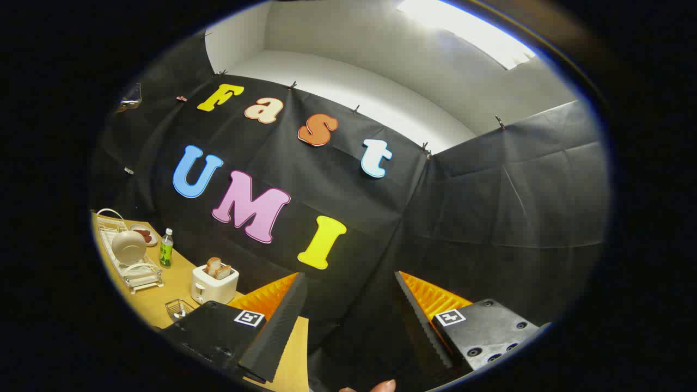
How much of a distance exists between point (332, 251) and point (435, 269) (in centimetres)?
50.7

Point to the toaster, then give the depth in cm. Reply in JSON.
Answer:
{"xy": [214, 284], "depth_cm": 37.9}

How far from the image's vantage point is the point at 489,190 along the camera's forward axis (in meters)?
0.574

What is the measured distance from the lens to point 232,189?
2.488 ft

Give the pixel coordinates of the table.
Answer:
(169, 294)

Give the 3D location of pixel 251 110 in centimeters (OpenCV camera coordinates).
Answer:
(-63.2, -66.2, 83.0)

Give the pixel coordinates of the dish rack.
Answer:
(135, 269)

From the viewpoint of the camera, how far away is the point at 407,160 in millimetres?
1117

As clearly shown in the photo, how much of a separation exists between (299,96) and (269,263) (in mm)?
1162

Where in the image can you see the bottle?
(165,247)

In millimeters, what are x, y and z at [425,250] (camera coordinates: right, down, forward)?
(343, 258, 768)

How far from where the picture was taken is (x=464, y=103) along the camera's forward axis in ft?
4.961

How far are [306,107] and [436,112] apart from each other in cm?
164.3

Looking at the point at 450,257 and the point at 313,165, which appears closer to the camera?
the point at 450,257

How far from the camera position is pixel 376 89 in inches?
60.27

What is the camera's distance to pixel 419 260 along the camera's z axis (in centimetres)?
76.6

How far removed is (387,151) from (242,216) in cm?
94.1

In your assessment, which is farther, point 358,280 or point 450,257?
point 358,280

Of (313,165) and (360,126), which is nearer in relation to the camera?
(313,165)

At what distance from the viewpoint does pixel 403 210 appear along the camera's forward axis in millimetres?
1055

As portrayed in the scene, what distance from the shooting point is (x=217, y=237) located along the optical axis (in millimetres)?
699
